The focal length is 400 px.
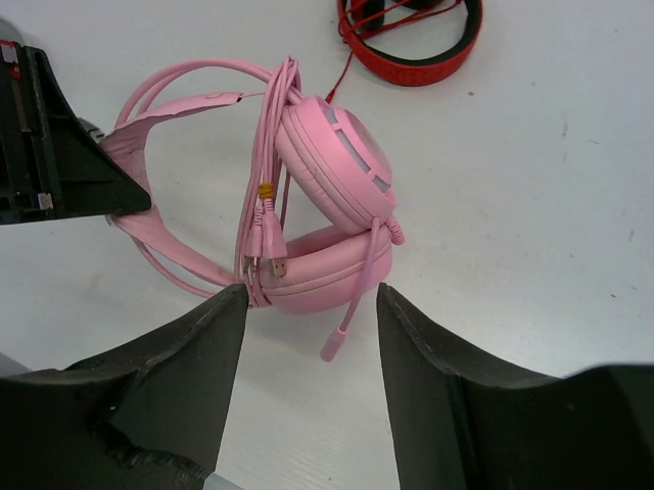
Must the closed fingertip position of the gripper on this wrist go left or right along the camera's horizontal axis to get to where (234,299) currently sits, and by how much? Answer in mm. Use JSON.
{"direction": "left", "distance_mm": 24}

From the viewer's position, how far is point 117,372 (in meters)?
0.07

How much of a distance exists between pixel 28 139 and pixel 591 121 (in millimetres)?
522

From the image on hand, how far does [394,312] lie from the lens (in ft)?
0.38

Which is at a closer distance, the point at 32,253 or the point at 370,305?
the point at 370,305

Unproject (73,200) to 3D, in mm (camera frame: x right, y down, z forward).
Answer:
(-164, -33, 256)

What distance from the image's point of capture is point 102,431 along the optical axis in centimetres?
5.7

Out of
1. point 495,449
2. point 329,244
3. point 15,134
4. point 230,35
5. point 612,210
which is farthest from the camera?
point 230,35

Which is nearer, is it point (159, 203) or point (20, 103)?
point (20, 103)

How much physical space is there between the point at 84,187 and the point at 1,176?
5.2cm

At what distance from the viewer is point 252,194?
0.870ft

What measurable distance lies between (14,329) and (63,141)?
0.936ft

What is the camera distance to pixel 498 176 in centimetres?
43.2

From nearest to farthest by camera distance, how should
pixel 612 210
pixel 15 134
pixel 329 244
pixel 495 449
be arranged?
pixel 495 449 → pixel 15 134 → pixel 329 244 → pixel 612 210

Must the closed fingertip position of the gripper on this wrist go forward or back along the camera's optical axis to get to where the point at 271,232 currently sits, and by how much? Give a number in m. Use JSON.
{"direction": "forward", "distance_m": 0.108}

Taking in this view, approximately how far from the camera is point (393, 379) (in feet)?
0.38

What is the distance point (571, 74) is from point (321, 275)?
0.42 m

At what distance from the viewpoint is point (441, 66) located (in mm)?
449

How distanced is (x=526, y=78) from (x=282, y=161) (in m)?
0.37

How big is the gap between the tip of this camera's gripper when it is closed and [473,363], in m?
0.08

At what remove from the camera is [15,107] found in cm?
21.6

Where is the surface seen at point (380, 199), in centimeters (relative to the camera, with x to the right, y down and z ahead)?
(3.3, -3.2, 24.9)

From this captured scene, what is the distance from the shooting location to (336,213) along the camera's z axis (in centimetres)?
25.3

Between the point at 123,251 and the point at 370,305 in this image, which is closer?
the point at 370,305

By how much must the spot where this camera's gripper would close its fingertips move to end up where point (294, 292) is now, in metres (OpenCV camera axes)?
(-0.015, 0.011, 0.118)

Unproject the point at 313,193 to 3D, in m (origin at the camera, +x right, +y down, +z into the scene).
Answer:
(-0.009, -0.036, 0.251)

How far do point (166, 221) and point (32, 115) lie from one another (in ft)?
0.75
